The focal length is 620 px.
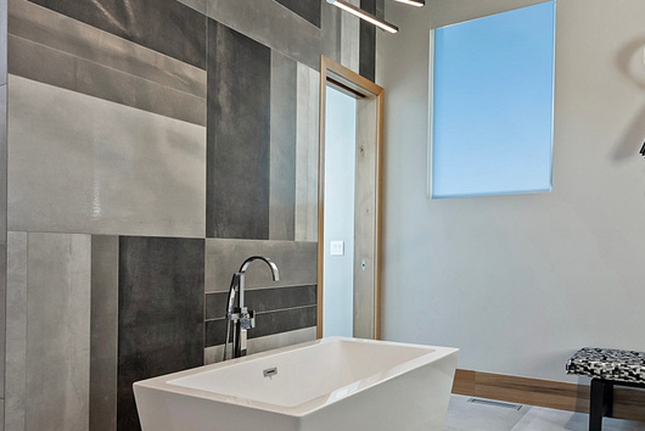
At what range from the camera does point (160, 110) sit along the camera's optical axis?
258 centimetres

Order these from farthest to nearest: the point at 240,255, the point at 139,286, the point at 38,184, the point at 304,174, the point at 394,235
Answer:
the point at 394,235 → the point at 304,174 → the point at 240,255 → the point at 139,286 → the point at 38,184

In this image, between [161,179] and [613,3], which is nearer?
[161,179]

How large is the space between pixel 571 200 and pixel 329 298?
1.80 metres

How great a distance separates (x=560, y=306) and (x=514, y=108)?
1334mm

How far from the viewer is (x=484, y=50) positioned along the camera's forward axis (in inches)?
177

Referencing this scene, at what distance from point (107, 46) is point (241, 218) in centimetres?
109

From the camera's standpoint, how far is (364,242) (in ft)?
15.5

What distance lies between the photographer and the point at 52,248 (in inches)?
81.9

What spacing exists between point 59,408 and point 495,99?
349 cm

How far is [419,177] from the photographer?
4.64 meters

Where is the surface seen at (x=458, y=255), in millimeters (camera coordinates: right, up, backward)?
(926, -288, -4442)

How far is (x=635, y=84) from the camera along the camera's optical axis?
3.98 m

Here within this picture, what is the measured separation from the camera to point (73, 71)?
219 centimetres

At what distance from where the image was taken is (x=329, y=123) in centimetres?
496

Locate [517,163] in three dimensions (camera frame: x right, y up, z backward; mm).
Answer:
(1275, 330, -4327)

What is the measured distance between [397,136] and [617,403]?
2.27 m

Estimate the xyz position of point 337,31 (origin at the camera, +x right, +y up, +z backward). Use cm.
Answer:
(8, 118, -413)

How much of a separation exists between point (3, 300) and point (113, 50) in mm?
1047

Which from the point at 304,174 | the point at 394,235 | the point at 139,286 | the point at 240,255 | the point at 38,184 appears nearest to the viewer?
the point at 38,184

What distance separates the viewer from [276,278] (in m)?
2.65

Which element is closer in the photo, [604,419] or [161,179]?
[161,179]

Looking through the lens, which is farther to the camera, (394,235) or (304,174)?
(394,235)
